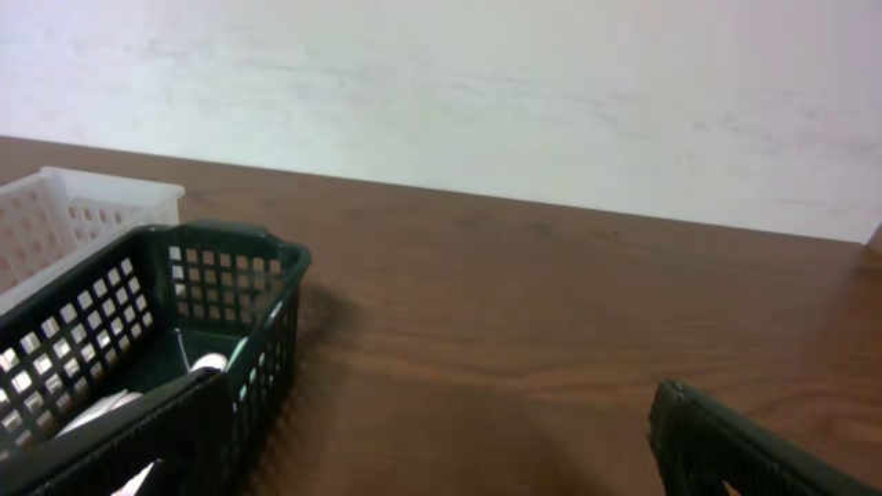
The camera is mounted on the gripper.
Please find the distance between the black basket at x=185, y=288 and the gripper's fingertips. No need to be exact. 11 in
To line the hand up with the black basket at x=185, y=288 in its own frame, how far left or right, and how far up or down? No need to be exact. left by 7 in, then down by 4 in
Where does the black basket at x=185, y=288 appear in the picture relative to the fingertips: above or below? above
